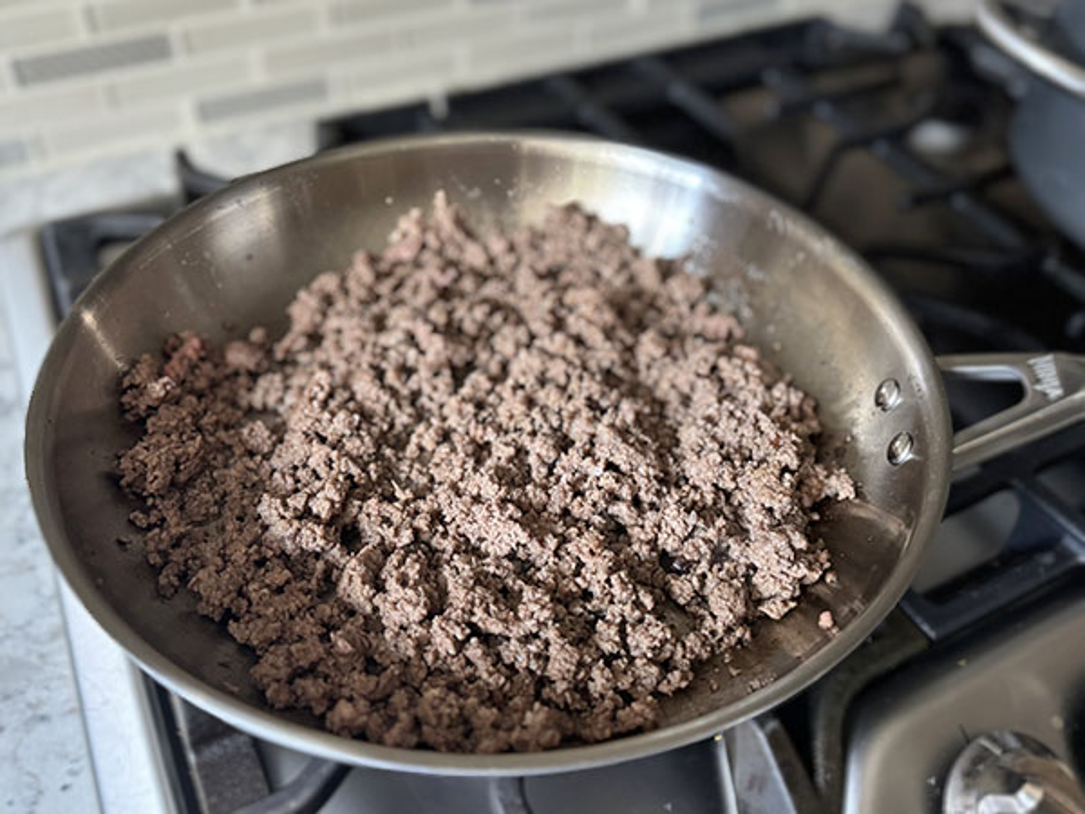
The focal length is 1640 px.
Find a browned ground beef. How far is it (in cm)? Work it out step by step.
Location: (483, 489)
Edges: (125, 489), (847, 478)
Size in pixels = √((847 - 125)² + (489 - 478)²) = 722 px
Physical size ≈ 23.2 cm
Depth = focal length · physical size / size in pixels = 1640 · 23.2 / 722 = 52.7 cm
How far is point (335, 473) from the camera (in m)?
0.52
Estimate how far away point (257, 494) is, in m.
0.53
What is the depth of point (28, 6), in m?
0.64
